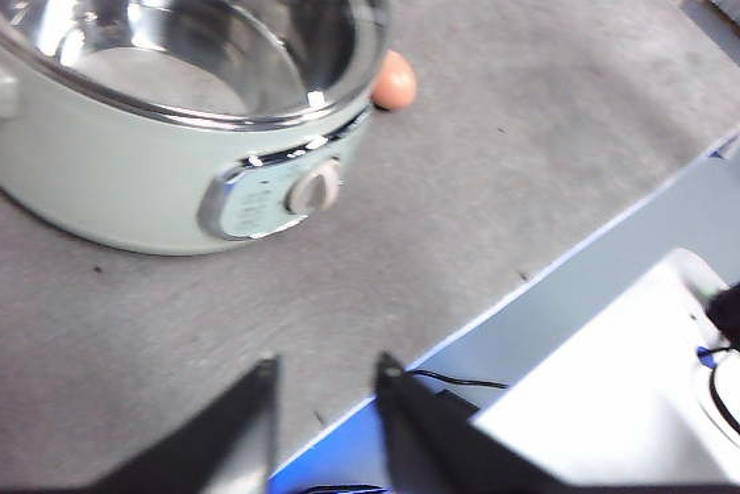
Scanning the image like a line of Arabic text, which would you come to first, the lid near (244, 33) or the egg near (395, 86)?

the egg

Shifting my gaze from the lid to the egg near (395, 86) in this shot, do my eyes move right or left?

right

